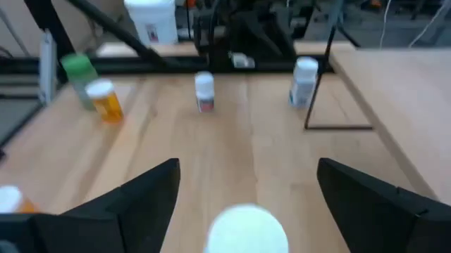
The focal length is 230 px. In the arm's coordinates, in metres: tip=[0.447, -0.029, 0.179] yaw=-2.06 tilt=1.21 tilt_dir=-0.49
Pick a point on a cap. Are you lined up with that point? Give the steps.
Cap: at (99, 88)
Where the gripper would land if it went straight down: (244, 225)
Gap right in the image ≈ -0.233 m
Gap up in the image ≈ 0.270 m
Image right, in the arm's axes = (cos(yaw), sin(yaw)) = (cos(-2.06), sin(-2.06)) = (-0.470, -0.883)
Image up, in the arm's axes = (-sin(yaw), cos(yaw)) = (0.883, -0.470)
Move = gap right * image right + gap up * image up = -0.233 * (-0.470, -0.883) + 0.270 * (0.883, -0.470) = (0.348, 0.079) m
Target = tip + move = (0.447, -0.029) + (0.348, 0.079) = (0.795, 0.050) m
Distance to move = sqrt(0.348^2 + 0.079^2) = 0.357 m
Lined up (within 0.02 m)? 0.357 >= 0.02, so no
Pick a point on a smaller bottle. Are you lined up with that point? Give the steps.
Smaller bottle: at (204, 81)
Where the gripper would land if it went straight down: (244, 225)
Gap right in the image ≈ -0.051 m
Gap up in the image ≈ 0.285 m
Image right, in the arm's axes = (cos(yaw), sin(yaw)) = (cos(-2.06), sin(-2.06)) = (-0.470, -0.883)
Image up, in the arm's axes = (-sin(yaw), cos(yaw)) = (0.883, -0.470)
Move = gap right * image right + gap up * image up = -0.051 * (-0.470, -0.883) + 0.285 * (0.883, -0.470) = (0.276, -0.089) m
Target = tip + move = (0.447, -0.029) + (0.276, -0.089) = (0.723, -0.118) m
Distance to move = sqrt(0.276^2 + (-0.089)^2) = 0.290 m
Lined up (within 0.02 m)? 0.290 >= 0.02, so no
